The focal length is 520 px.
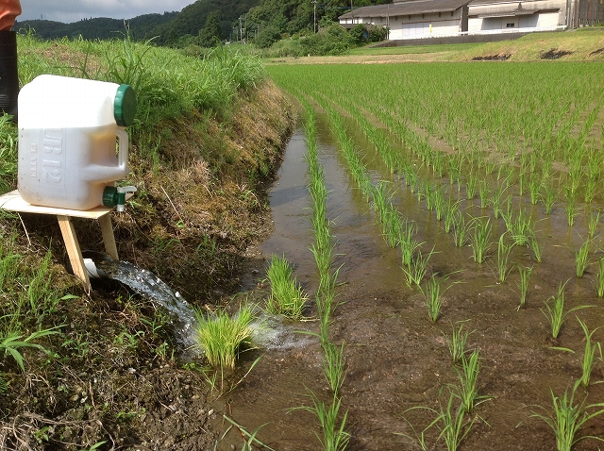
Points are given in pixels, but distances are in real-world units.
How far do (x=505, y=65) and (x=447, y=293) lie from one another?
49.9 feet

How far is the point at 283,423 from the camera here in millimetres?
2039

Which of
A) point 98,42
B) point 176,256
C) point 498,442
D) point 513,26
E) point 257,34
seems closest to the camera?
point 498,442

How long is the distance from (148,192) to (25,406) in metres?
1.84

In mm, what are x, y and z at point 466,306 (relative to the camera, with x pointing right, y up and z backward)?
(884, -433, -2809)

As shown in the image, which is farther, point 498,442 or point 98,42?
point 98,42

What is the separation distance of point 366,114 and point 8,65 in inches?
287

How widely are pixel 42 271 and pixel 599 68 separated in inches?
542

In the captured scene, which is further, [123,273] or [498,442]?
[123,273]

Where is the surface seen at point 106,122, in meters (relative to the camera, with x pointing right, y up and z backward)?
(-0.82, 0.43, -2.18)

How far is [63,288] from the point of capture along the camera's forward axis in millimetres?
2215

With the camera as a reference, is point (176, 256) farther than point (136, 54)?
No

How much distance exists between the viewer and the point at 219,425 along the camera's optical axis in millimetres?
2033

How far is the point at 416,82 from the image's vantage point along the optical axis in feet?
40.9

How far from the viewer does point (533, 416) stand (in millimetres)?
1972

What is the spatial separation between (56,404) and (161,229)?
1.55 metres

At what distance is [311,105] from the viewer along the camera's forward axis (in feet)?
39.7

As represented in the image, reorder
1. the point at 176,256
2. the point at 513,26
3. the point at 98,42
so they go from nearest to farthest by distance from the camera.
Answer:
the point at 176,256, the point at 98,42, the point at 513,26

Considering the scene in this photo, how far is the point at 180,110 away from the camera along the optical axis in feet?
15.0

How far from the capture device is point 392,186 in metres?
5.12

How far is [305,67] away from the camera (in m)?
22.9

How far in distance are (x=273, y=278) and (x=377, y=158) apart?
3.78m

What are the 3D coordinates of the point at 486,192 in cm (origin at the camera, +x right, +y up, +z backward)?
(153, 27, -434)
